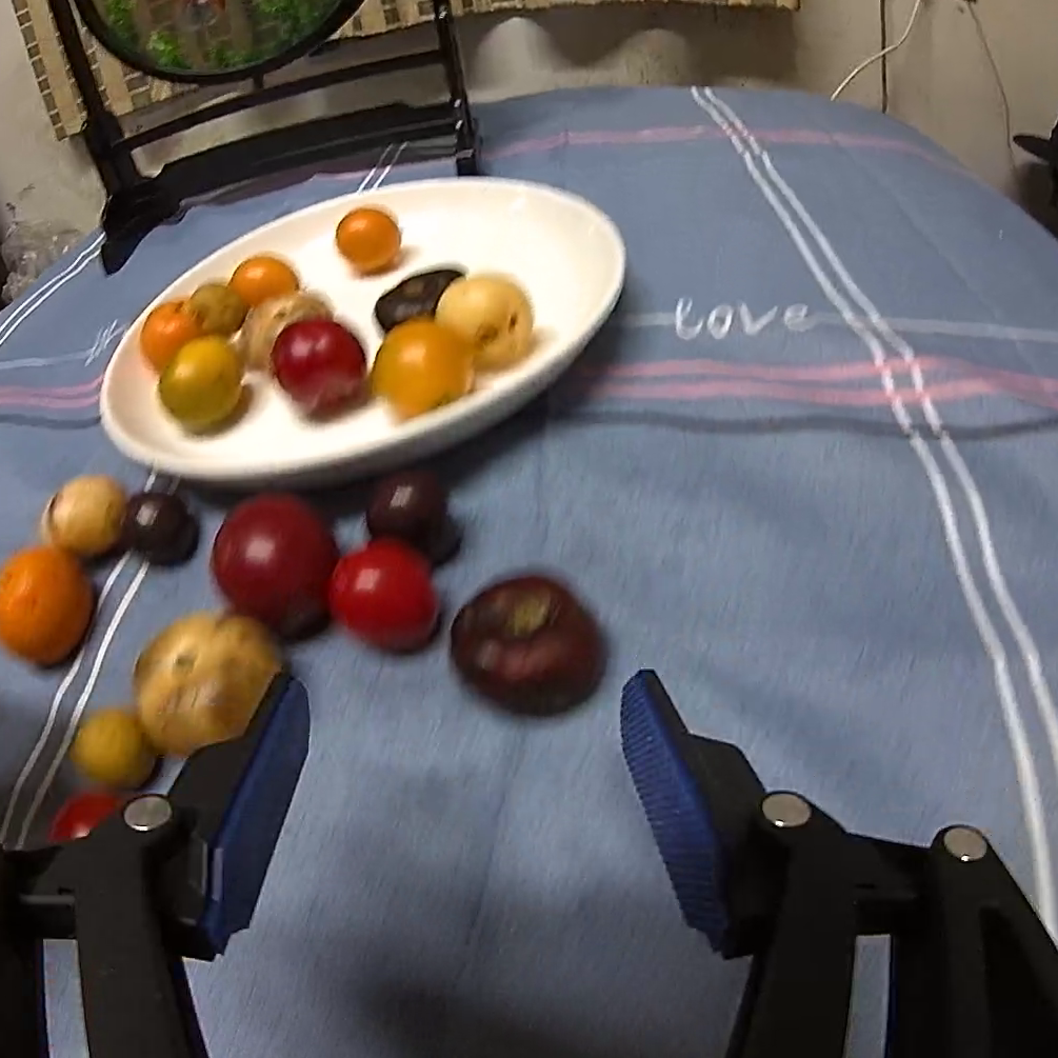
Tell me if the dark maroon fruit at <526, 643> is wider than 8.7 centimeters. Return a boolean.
False
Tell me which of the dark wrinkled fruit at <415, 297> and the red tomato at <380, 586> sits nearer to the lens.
The red tomato.
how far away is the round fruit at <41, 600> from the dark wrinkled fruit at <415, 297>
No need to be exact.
Around 20 centimeters.
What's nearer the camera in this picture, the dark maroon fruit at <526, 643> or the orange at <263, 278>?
The dark maroon fruit.
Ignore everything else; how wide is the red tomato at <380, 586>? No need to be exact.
Around 3 centimeters.
